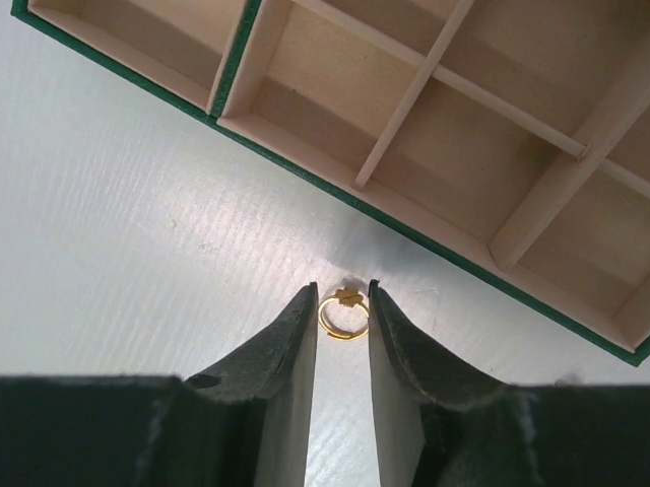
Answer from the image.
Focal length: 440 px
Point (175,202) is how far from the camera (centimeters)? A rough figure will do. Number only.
17
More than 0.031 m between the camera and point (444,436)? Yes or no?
Yes.
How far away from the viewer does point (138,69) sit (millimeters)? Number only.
132
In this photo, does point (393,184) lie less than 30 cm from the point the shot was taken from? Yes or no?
Yes.
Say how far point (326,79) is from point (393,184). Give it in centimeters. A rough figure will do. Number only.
4
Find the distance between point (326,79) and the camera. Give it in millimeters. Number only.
137
